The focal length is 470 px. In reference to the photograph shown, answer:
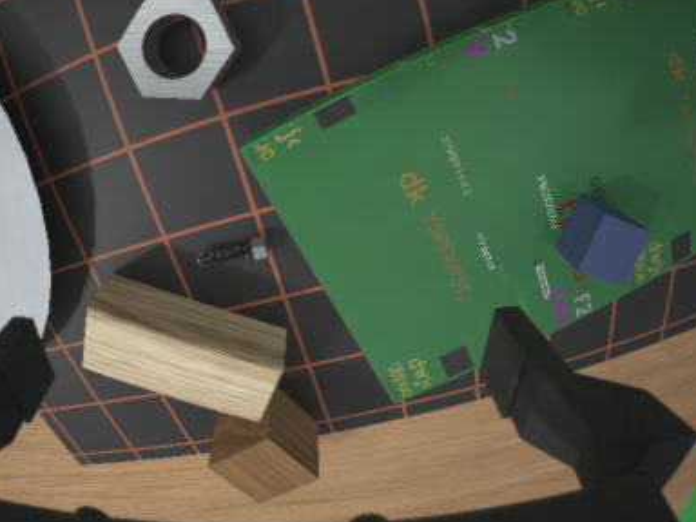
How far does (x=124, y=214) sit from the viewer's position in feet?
0.636

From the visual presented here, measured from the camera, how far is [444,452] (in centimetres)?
28.5

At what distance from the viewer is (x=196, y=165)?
0.187 meters

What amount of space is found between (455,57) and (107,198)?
158 mm

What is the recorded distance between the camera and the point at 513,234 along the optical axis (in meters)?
0.192

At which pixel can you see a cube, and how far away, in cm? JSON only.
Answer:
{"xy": [267, 450], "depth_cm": 21.1}

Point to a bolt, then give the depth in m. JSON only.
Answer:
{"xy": [236, 252], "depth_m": 0.200}

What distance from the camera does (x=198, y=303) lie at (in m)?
0.215

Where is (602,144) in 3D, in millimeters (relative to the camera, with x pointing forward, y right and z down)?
(175, 109, -50)

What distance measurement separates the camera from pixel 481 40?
15.4cm

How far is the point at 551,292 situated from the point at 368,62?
0.133 m

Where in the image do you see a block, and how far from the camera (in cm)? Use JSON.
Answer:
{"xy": [183, 348], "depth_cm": 19.0}

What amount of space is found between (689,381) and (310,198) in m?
0.318

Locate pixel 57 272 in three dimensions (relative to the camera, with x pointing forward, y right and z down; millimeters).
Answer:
(204, -147, 5)

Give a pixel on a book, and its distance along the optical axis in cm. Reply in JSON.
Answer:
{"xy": [504, 169], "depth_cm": 17.8}

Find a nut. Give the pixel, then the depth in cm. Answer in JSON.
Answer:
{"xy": [151, 60], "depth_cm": 15.3}

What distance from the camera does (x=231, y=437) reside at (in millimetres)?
225

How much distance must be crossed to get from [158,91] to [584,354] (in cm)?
26.4

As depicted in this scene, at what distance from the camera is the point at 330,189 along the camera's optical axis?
0.177 m
